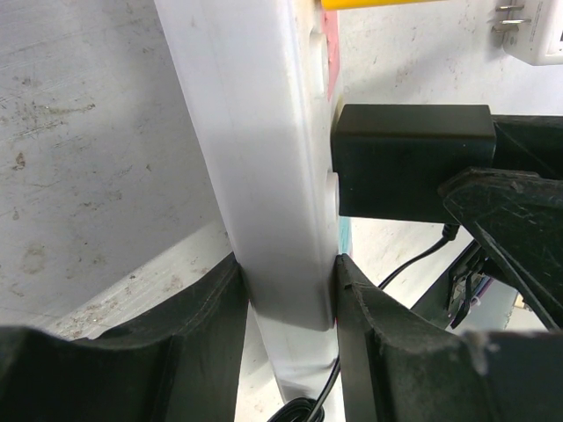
Between the point at (79, 287) and the point at (373, 73), the lens is nearest to the point at (79, 287).
Of the pair the point at (292, 395) and the point at (162, 363), the one farther out is the point at (292, 395).
The vector from the point at (486, 276) to the point at (162, 363) has a length of 557 millimetres.
